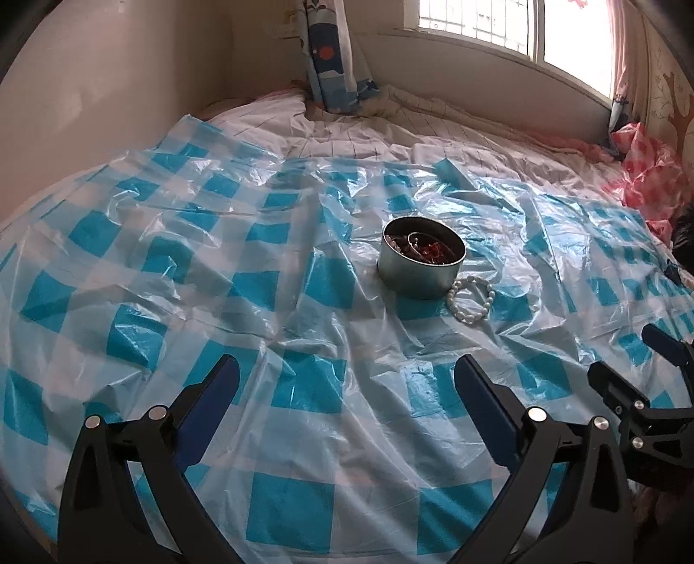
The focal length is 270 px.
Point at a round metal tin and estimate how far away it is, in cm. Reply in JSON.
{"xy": [419, 270], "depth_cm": 26.2}
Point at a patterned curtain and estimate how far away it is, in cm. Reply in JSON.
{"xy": [329, 57], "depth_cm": 67.6}
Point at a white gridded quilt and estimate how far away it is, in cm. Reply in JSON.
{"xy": [347, 129], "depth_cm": 73.7}
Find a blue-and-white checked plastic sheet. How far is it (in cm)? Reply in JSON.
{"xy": [303, 390], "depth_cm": 19.8}
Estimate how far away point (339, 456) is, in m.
0.155
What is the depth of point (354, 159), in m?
0.598
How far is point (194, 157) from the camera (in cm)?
39.6
